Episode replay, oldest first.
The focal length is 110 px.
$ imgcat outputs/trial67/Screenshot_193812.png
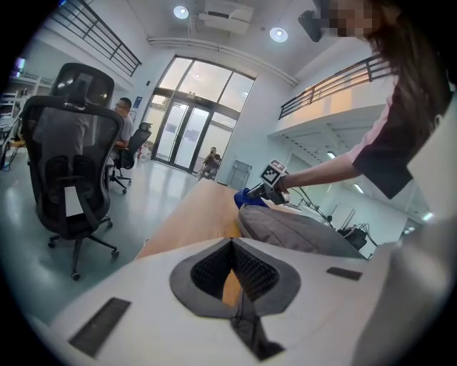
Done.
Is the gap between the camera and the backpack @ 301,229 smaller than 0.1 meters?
no
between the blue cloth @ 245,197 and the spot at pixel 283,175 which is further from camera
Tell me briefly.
The blue cloth @ 245,197, I'd say.
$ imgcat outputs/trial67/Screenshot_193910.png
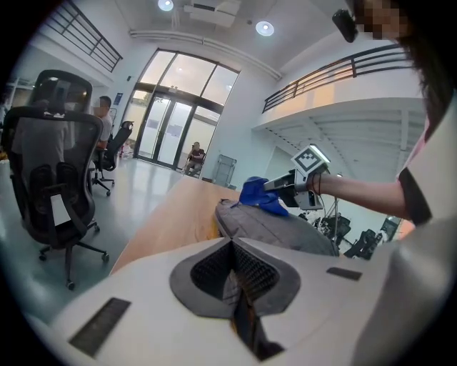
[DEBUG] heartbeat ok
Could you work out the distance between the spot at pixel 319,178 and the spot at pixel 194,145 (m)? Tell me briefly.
Estimated: 3.58 meters.
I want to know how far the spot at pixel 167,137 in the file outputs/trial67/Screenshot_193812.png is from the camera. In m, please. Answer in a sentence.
The depth is 3.50 meters.
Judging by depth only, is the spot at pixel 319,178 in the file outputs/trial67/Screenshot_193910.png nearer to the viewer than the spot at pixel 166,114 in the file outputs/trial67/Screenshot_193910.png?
yes
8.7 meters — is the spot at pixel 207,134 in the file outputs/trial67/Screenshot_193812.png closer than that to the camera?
yes
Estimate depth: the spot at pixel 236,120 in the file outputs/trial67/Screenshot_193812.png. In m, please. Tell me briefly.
Somewhere near 3.66 meters.
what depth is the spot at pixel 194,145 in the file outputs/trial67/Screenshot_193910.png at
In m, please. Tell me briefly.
Maybe 3.29 meters.
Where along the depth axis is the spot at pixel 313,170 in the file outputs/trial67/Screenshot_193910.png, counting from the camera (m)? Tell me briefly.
About 0.23 meters from the camera.
